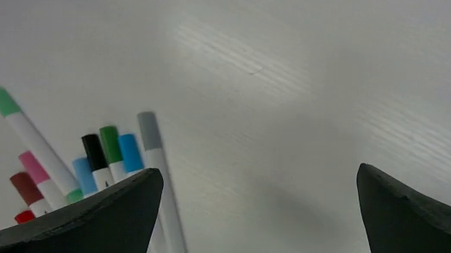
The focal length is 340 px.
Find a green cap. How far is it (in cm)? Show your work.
Pixel: (109, 132)
Endpoints: (107, 126), (114, 162)
Span in the image = √((114 - 107)² + (162 - 126)²) = 37 px
True span ≈ 3.0 cm
Depth = focal length · true span / span in the image = 340 · 3.0 / 37 = 27.6 cm
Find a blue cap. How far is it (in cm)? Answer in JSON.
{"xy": [134, 163], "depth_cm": 27.6}
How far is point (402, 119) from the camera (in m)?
0.247
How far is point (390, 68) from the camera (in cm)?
24.8
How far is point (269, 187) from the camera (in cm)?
26.1
